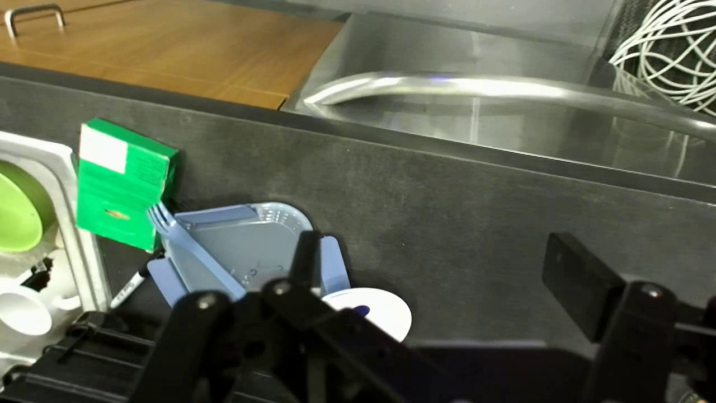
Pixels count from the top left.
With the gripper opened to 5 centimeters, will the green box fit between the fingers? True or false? false
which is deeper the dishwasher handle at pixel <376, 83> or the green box the dishwasher handle
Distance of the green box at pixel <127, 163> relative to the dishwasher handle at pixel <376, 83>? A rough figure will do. 26 centimeters
